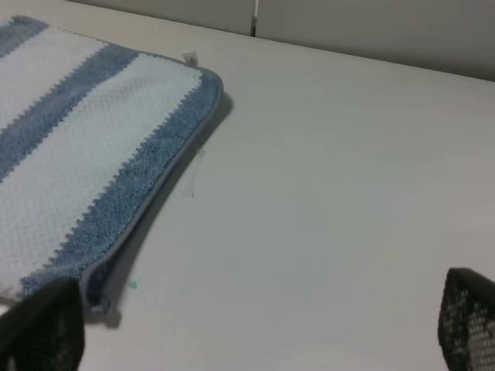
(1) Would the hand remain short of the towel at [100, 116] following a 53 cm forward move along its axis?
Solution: no
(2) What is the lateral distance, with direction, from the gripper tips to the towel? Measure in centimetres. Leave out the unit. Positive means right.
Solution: -16.3
